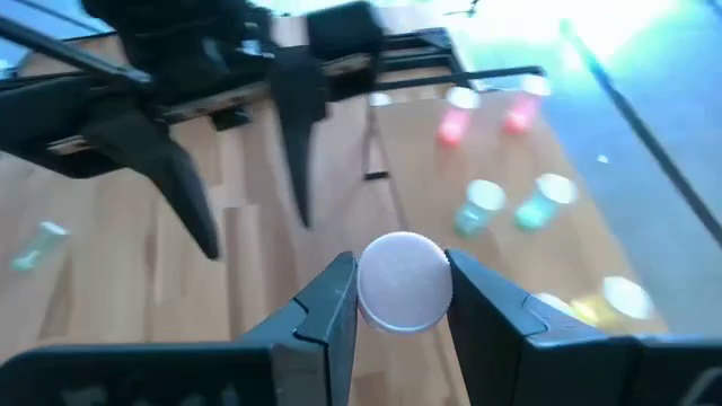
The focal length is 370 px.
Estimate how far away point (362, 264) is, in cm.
9.6
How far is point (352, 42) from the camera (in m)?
0.194
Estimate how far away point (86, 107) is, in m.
0.170
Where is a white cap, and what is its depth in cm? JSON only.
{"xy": [404, 270], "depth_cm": 9.6}
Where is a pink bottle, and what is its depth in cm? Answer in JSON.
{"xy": [463, 97], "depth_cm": 34.7}
